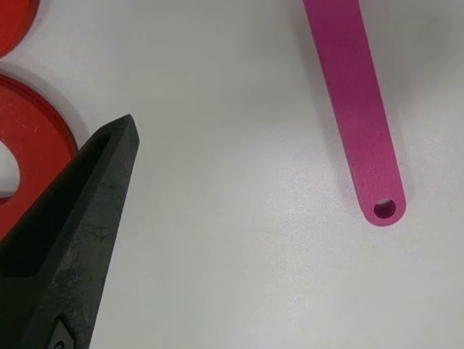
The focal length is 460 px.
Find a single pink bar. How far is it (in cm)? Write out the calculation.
Pixel: (341, 61)
Edges: (320, 65), (370, 51)
Size in pixels = √((370 - 320)² + (65 - 51)²) = 52 px
Actual size ≈ 1.9 cm
Depth = focal length · actual size / size in pixels = 460 · 1.9 / 52 = 16.8 cm
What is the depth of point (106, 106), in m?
0.170
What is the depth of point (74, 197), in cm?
9.2
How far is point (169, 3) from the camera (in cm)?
15.8
